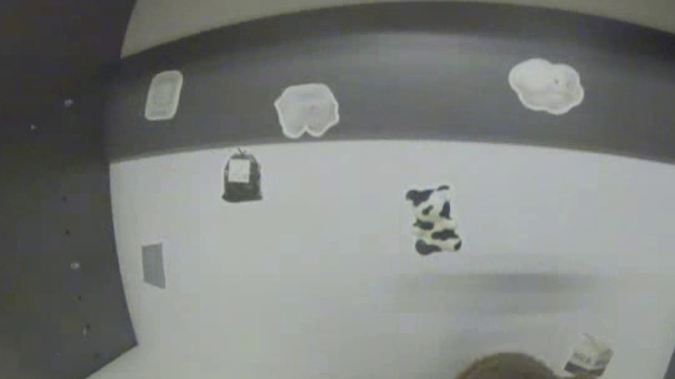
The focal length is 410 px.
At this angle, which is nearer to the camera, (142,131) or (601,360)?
(601,360)

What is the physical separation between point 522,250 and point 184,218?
247 millimetres

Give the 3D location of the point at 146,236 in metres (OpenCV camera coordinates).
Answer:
(-0.164, 0.034, 0.313)

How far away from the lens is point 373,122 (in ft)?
0.825

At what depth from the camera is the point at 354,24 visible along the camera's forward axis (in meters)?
0.250

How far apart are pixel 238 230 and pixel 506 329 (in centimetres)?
20.9

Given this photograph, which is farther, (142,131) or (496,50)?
(142,131)

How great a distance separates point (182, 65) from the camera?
0.943ft

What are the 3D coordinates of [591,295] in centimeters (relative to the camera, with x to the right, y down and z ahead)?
(17.0, 7.3, 22.0)

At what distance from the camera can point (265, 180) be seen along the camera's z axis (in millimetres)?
276

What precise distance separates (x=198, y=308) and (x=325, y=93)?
212mm

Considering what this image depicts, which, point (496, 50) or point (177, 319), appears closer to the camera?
point (496, 50)

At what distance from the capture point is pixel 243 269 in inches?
11.35

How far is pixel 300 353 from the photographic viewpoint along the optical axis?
0.284 m

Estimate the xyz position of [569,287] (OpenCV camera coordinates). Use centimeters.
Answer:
(15.4, 6.8, 22.4)

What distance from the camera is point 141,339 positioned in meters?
0.338

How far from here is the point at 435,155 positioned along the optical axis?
0.243 metres

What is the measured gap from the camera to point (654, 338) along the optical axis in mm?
209

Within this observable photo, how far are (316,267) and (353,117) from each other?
11.7 centimetres

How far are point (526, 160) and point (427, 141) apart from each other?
0.063 metres

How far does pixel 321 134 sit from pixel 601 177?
18.1 centimetres
